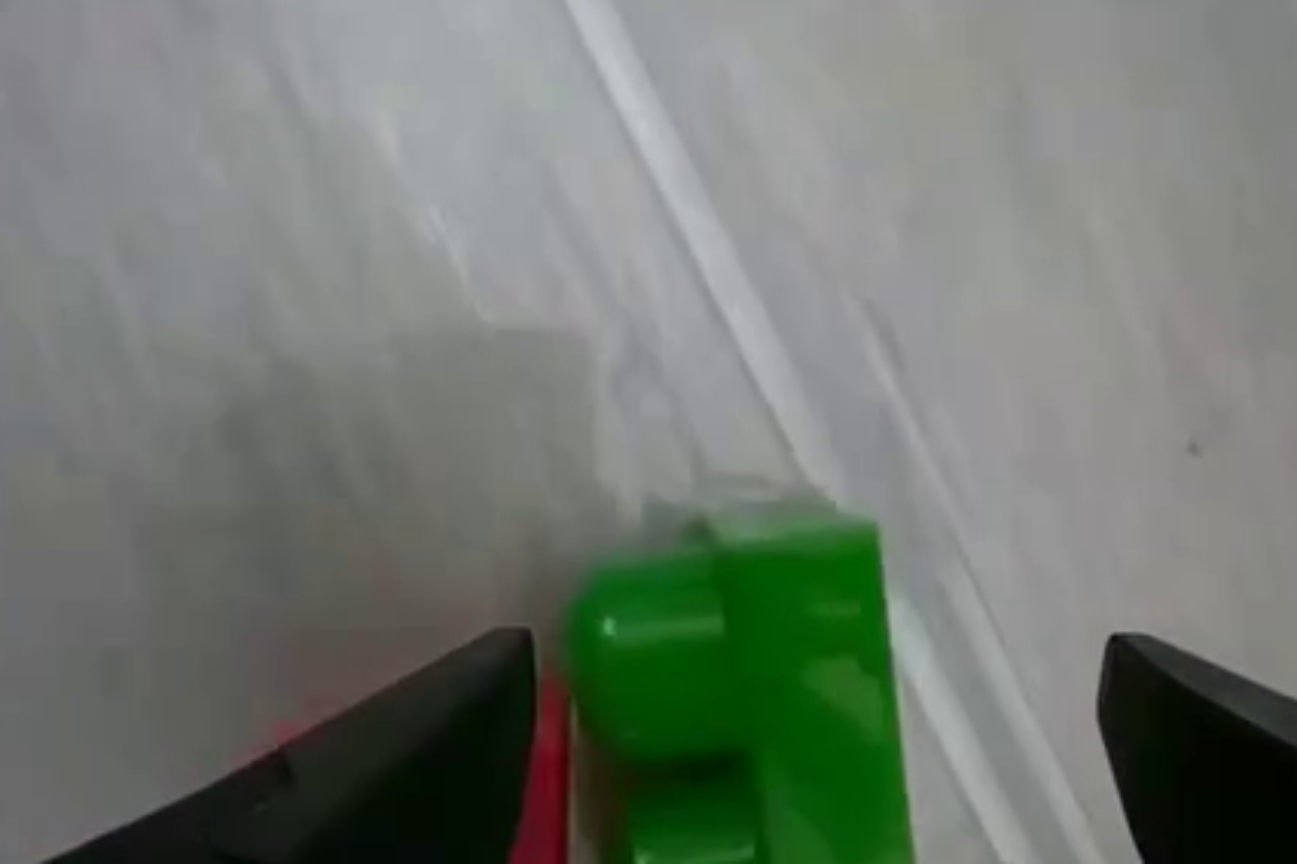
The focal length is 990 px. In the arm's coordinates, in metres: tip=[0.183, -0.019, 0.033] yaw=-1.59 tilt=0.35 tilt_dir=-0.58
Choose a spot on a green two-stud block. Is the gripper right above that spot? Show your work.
Green two-stud block: pixel (727, 630)
Where the gripper would land: (808, 664)
Offset right in the image ≈ -0.009 m
Offset up in the image ≈ 0.005 m
Image right, in the arm's axes = (cos(yaw), sin(yaw)) = (cos(-1.59), sin(-1.59)) = (-0.019, -1.000)
Image up, in the arm's axes = (-sin(yaw), cos(yaw)) = (1.000, -0.019)
Move = offset right × image right + offset up × image up = -0.009 × (-0.019, -1.000) + 0.005 × (1.000, -0.019) = (0.005, 0.009) m
Goal = tip + move = (0.183, -0.019) + (0.005, 0.009) = (0.188, -0.010) m
Length of the move = √(0.005² + 0.009²) = 0.010 m
Lined up (within 0.02 m)? 0.010 < 0.02, so yes
